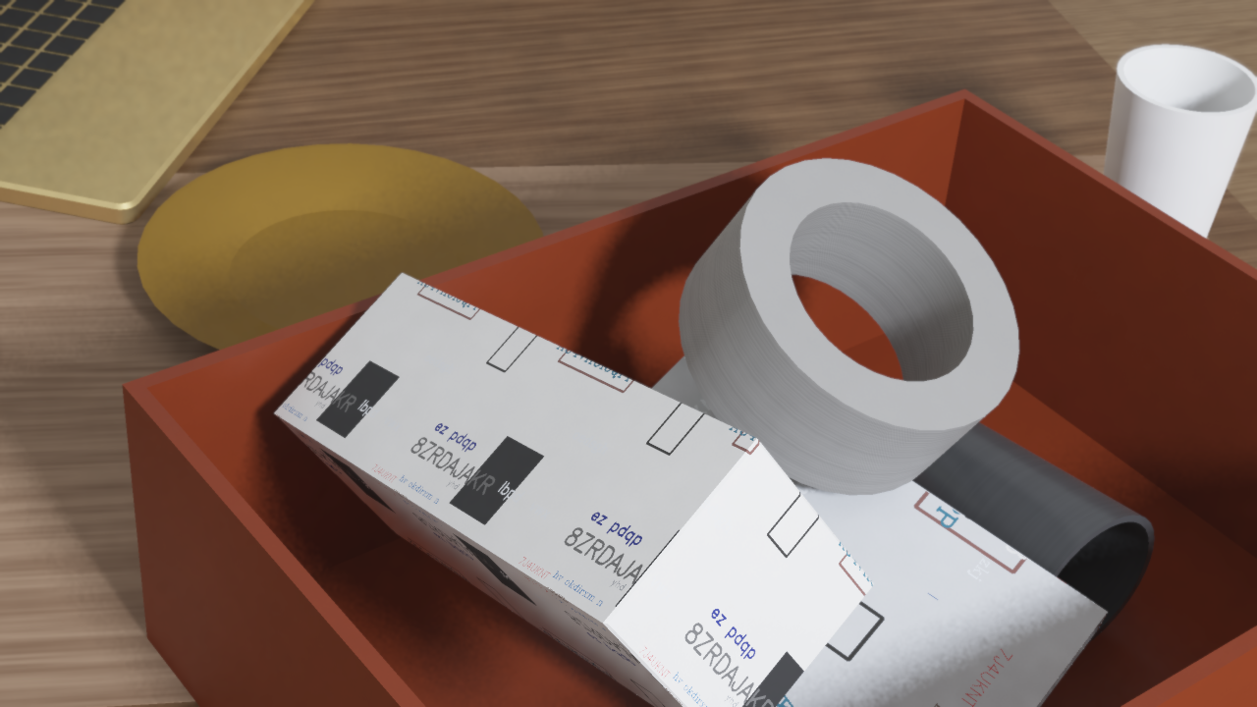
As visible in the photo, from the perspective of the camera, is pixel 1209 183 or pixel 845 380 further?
pixel 1209 183

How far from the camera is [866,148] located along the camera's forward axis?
2.891 feet

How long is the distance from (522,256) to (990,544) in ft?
0.667

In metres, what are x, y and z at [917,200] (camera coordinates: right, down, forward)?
(0.108, -0.057, 0.776)

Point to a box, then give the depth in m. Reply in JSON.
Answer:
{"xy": [580, 500], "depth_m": 0.607}

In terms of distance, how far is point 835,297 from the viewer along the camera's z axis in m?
0.923

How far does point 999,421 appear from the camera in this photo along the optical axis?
0.914 m

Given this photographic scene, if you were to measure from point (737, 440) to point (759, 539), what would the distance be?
3.0cm

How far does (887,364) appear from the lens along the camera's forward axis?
37.11 inches

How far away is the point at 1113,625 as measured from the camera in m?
0.815

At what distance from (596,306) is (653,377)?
0.194 feet

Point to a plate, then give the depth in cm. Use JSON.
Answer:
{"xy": [316, 235], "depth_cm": 99.4}

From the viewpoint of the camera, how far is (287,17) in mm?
1151

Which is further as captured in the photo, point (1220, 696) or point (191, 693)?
point (191, 693)

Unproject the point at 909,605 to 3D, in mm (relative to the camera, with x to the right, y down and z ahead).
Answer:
(99, 89, 735)

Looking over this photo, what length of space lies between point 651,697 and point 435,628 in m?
0.179

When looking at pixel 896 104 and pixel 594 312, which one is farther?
pixel 896 104

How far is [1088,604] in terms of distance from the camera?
741 mm

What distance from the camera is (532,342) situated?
0.672 m
